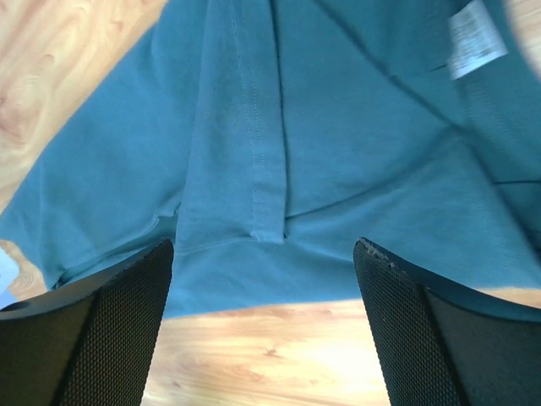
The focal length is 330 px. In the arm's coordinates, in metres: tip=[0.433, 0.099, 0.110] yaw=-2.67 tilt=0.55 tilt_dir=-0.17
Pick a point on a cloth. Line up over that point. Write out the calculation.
Cloth: pixel (264, 134)
Where the gripper would land: (318, 177)
Offset right in the picture: about -0.036 m
Offset up in the picture: about 0.025 m
Picture right, in the arm's axes = (cos(yaw), sin(yaw)) = (cos(-2.67), sin(-2.67)) = (-0.891, -0.454)
Picture up, in the arm's axes = (-sin(yaw), cos(yaw)) = (0.454, -0.891)
Move = offset right * picture right + offset up * picture up = -0.036 * (-0.891, -0.454) + 0.025 * (0.454, -0.891) = (0.043, -0.006) m
Goal = tip + move = (0.433, 0.099) + (0.043, -0.006) = (0.476, 0.093) m
Distance to move = sqrt(0.043^2 + (-0.006)^2) = 0.043 m
Lined up before the move (within 0.02 m)? 0.043 >= 0.02, so no
